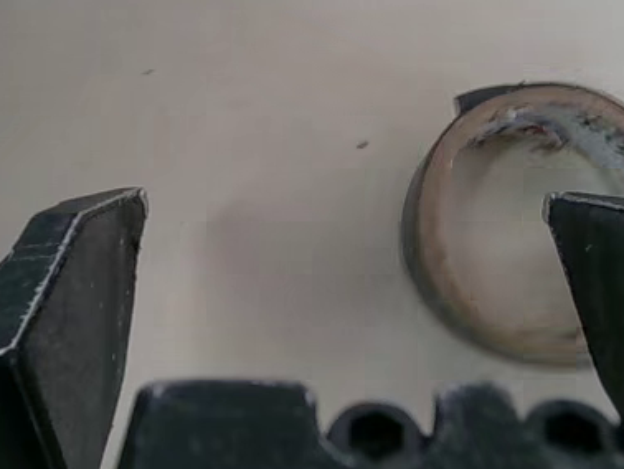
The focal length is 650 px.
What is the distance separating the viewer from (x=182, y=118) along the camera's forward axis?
0.132m

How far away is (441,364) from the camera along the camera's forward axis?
0.122 m

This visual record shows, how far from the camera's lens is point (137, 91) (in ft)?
0.435

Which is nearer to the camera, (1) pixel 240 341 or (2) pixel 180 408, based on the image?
(2) pixel 180 408

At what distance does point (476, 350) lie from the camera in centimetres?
12.3

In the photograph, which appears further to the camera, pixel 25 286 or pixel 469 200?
pixel 469 200

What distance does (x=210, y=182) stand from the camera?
12.9 cm

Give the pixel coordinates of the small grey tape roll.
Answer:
[532,220]

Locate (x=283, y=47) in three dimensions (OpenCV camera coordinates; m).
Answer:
(-0.006, -0.039, 0.134)

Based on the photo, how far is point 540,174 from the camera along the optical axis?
0.422ft

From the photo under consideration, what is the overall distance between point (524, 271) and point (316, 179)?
43 millimetres

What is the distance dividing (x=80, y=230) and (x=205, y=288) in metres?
0.051

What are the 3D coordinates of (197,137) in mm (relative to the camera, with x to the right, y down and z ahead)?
(-23, -20, 131)

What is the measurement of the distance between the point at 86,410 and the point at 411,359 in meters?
0.065

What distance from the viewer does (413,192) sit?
12.6cm

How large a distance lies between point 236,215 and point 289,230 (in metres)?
0.011

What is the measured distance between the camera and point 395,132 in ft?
0.429
